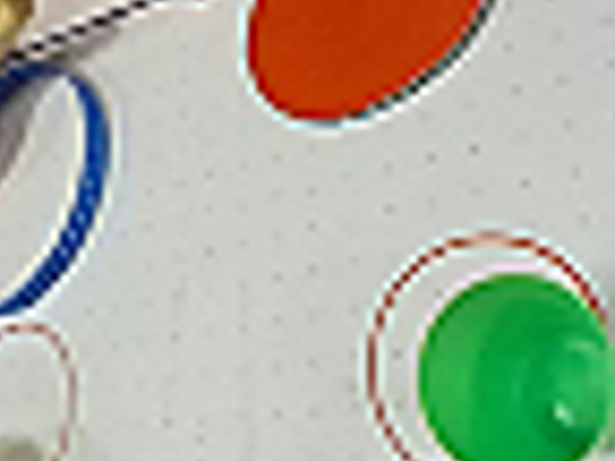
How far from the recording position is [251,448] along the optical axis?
0.44 m

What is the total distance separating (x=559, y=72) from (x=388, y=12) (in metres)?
0.11

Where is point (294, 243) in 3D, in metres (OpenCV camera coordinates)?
(-0.006, 0.007, 0.460)

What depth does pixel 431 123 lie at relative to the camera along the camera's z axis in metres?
0.42

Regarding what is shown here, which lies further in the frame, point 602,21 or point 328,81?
point 328,81

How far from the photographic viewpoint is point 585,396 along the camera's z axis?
0.34 m

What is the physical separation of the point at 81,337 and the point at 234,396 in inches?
5.65

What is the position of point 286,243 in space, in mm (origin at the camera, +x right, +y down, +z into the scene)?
(-11, 7, 463)

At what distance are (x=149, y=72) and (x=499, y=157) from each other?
0.29 meters

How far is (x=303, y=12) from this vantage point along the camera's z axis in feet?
1.60

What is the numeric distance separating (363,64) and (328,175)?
2.69 inches

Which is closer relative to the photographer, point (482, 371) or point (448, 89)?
point (482, 371)

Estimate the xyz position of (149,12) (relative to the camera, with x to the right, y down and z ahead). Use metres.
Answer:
(-0.116, -0.164, 0.595)

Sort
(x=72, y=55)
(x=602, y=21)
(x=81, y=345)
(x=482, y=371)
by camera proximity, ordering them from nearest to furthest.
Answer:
(x=482, y=371), (x=602, y=21), (x=81, y=345), (x=72, y=55)

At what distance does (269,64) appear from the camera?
0.50 metres

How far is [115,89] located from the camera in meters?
0.59

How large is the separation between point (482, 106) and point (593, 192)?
8.1 centimetres

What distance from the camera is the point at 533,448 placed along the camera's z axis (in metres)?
0.33

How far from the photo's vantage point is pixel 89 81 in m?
0.61

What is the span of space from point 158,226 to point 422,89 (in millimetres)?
206

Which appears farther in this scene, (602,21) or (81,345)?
(81,345)

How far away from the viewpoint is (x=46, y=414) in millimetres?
549

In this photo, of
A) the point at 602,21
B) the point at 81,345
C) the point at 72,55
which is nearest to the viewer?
the point at 602,21
